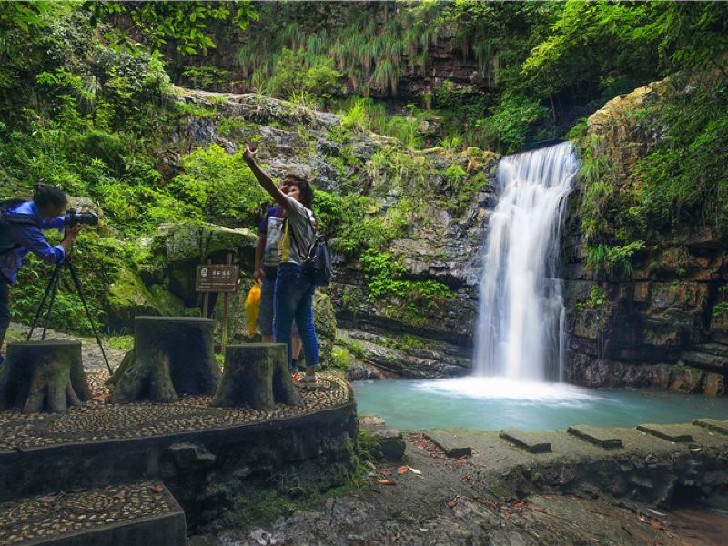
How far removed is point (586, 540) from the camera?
3.37m

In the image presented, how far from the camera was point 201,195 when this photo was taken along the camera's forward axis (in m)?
10.8

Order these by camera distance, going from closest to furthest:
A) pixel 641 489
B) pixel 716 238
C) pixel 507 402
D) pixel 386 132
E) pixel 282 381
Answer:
pixel 282 381 < pixel 641 489 < pixel 507 402 < pixel 716 238 < pixel 386 132

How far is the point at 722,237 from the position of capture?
32.5 ft

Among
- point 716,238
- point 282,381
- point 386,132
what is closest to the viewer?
point 282,381

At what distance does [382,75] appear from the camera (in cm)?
1933

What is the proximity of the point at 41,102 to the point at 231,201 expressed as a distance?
494 centimetres

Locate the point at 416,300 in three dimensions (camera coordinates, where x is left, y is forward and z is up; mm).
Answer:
(-1373, 11836, -728)

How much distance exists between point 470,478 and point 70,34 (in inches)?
541

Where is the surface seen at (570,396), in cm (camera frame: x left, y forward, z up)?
(-429, 938, -257)

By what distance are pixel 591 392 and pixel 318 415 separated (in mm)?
8817

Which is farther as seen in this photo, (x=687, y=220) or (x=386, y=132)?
(x=386, y=132)

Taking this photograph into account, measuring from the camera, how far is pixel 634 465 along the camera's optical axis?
455 centimetres

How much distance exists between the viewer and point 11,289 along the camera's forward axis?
682 centimetres

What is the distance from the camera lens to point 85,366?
17.6 feet

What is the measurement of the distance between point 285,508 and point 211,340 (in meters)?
1.57

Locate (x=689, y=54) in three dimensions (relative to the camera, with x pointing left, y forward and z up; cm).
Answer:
(-417, 578, 280)

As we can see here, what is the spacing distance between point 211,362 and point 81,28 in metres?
12.2

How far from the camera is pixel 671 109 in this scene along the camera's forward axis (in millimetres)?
9406

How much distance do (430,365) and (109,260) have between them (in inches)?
283

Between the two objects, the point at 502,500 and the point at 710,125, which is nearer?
the point at 502,500

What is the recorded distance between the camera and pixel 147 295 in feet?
25.5

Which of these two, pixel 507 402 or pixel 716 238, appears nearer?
pixel 507 402
